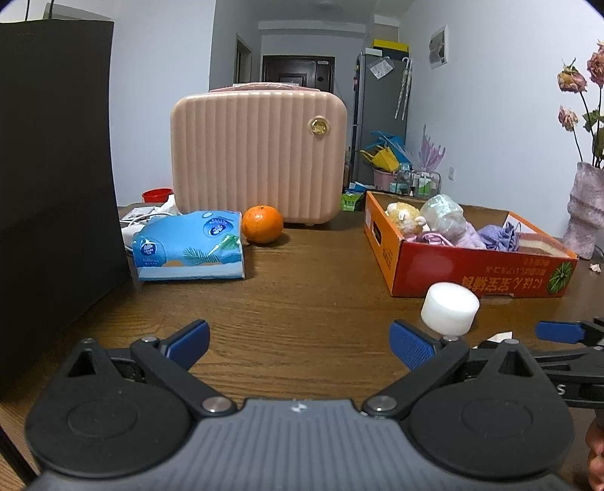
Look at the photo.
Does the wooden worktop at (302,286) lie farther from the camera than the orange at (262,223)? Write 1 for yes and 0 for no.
0
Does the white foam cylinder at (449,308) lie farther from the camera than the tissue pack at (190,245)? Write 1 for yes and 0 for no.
0
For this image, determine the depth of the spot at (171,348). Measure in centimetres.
9.7 centimetres, roughly.
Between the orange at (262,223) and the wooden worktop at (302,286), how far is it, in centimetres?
Best guess: 12.5 centimetres.
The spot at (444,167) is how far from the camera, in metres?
Roughly 1.795 metres from the viewpoint.
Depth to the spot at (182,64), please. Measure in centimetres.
Somewhere near 205.9 centimetres.
